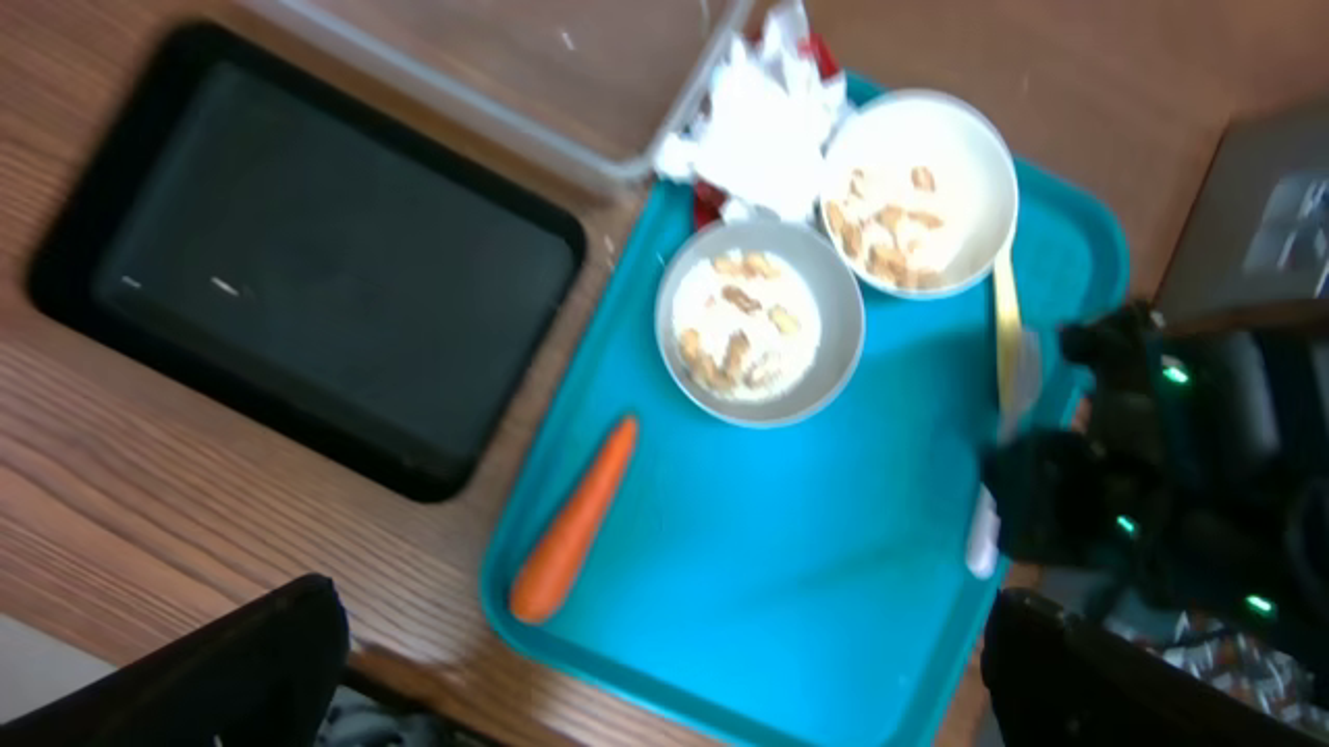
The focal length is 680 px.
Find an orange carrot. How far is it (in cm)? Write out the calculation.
Location: (547, 577)
Opposite edges: (524, 621), (627, 415)
Span in the image = sqrt((627 - 524)**2 + (621 - 415)**2) = 230 px
Actual span ~ 13.5 cm
Depth = focal length * actual span / span in the image = 680 * 13.5 / 230 = 39.9 cm
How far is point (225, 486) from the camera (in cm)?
40.7
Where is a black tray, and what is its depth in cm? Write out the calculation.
Location: (287, 252)
Opposite edges: (98, 152), (520, 377)
Span in the image = sqrt((520 - 98)**2 + (377 - 152)**2) = 478 px
Actual span ~ 26.9 cm
Depth = focal length * actual span / span in the image = 680 * 26.9 / 478 = 38.3 cm
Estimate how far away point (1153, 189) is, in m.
0.46
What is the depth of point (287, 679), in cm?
8.2
